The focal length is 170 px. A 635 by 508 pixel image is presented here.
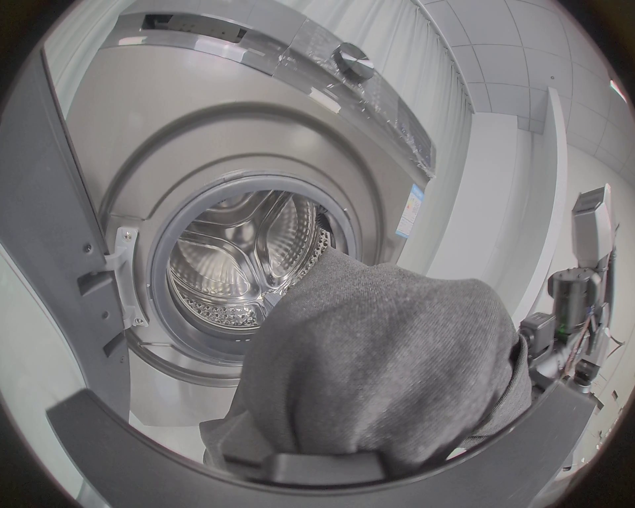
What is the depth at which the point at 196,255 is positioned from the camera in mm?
423

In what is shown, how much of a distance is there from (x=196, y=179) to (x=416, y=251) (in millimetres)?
1948

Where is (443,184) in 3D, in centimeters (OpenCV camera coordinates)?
(132.7, -73.1, 149.0)

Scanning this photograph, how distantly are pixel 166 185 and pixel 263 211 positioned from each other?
343 millimetres

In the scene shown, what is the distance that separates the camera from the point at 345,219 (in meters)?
0.26

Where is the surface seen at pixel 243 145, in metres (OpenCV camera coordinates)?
(-0.076, -0.112, 0.153)

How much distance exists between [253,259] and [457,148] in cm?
234.1

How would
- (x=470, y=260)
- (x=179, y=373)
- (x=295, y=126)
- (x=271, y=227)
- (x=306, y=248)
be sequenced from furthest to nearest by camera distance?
(x=470, y=260) → (x=306, y=248) → (x=271, y=227) → (x=179, y=373) → (x=295, y=126)

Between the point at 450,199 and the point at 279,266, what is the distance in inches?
87.39

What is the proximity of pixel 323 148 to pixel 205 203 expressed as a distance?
153mm

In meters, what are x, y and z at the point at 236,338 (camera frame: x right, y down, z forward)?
(-0.161, 0.169, 0.302)

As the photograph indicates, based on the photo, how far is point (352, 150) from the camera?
0.694 feet

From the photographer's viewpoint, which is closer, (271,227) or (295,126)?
(295,126)

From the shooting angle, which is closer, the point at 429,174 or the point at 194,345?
the point at 194,345

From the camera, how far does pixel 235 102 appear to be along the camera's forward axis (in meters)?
0.12

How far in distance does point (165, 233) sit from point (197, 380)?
0.861 feet

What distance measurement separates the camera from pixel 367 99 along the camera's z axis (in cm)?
17.6

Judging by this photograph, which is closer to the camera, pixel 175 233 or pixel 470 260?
pixel 175 233

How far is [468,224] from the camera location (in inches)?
67.01

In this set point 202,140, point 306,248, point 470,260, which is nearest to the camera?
point 202,140

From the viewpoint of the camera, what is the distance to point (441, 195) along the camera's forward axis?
1.55 m

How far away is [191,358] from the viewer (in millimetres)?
206

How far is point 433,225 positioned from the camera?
1690 millimetres
